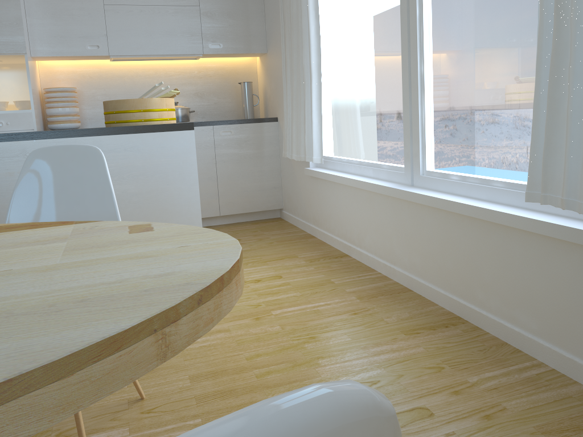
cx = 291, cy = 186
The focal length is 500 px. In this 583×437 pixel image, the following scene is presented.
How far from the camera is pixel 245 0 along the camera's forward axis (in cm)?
460

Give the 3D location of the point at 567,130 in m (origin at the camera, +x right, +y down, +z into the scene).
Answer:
(0.83, -0.17, 1.52)

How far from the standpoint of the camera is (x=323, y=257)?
3.39 metres

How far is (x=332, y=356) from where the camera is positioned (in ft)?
6.56

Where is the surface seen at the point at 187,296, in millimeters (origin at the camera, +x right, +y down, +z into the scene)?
(-137, 144, 663)

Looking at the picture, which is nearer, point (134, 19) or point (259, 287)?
point (259, 287)

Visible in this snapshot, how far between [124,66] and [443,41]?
10.7ft

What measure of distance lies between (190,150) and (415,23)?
1.31m

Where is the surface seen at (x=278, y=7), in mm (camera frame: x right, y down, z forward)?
(-114, -1529, 4301)

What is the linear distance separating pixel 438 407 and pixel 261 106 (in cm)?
388

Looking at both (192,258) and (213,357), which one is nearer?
(192,258)

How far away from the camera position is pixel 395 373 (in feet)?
6.04

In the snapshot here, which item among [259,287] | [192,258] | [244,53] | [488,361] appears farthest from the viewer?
[244,53]

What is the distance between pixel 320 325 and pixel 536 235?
39.5 inches

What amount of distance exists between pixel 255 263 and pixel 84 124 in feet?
7.78

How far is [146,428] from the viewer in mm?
1595

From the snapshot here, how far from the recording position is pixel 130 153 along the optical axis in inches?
99.1

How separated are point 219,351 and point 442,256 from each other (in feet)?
3.68

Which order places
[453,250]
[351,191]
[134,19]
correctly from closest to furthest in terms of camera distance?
[453,250], [351,191], [134,19]

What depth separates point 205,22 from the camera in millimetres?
4505

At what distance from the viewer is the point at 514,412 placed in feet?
5.15

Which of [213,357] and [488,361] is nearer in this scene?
[488,361]

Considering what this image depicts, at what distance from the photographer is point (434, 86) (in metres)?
2.48
